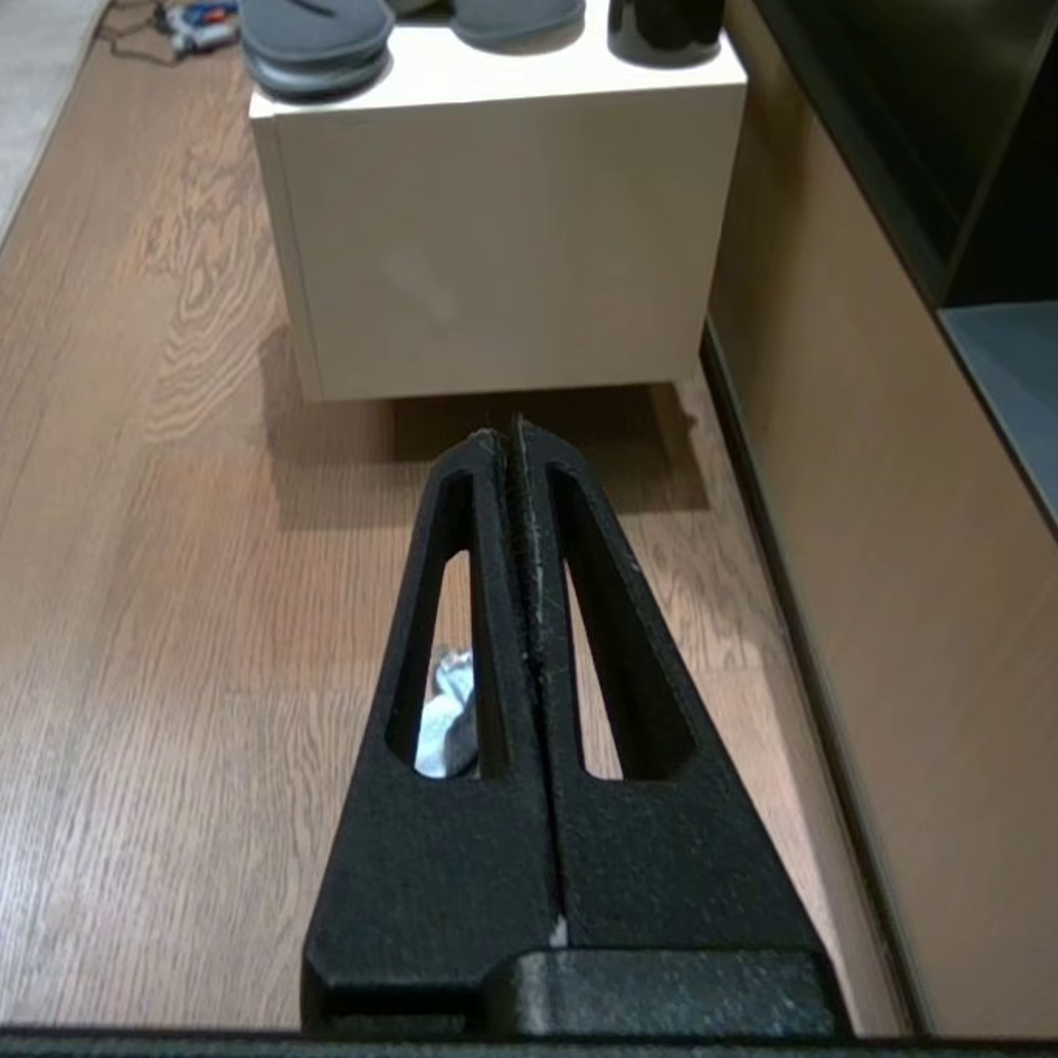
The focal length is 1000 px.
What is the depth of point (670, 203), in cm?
83.3
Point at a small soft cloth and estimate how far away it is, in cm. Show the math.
Position in the image: (317, 20)
Opposite edges: (239, 22), (391, 18)
Span in the image = √((391 - 239)² + (22 - 18)²) = 152 px
True span ≈ 12.4 cm
Depth = focal length × true span / span in the image = 1000 × 12.4 / 152 = 81.6 cm
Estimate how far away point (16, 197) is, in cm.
147.3
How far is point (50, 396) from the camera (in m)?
1.176
